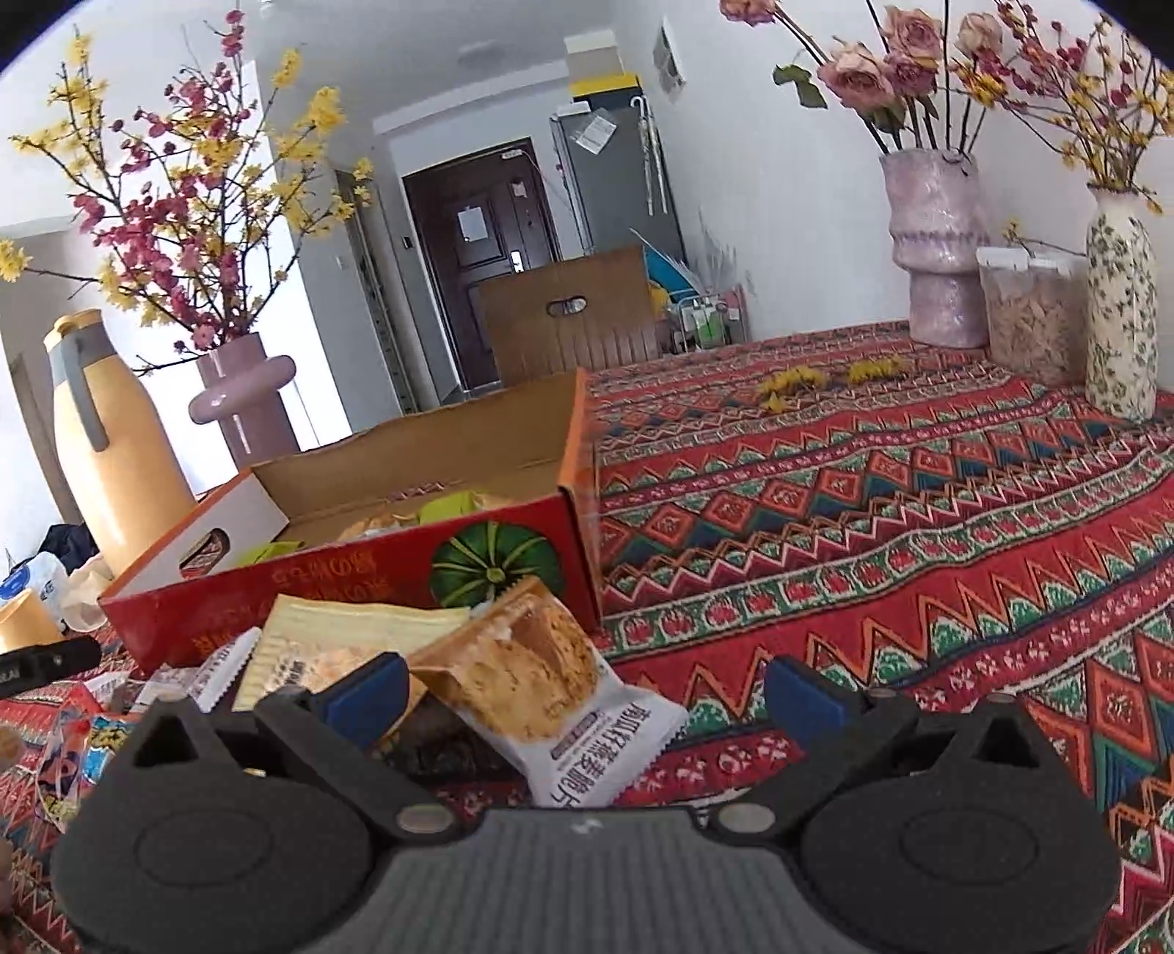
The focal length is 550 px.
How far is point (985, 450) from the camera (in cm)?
29.0
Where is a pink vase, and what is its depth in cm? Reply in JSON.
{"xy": [242, 382], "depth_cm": 51.6}
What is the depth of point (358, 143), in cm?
313.1
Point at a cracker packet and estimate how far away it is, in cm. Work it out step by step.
Position in the image: (523, 677)
Edges: (478, 616), (633, 781)
Size in the image = sqrt((633 - 478)**2 + (781 - 616)**2) = 226 px
Physical size ~ 7.5 cm
Distance from the camera = focal length * physical size / size in the image = 550 * 7.5 / 226 = 18.3 cm
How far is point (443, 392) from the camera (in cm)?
431.4
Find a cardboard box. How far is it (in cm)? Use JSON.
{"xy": [580, 312], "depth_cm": 117.8}
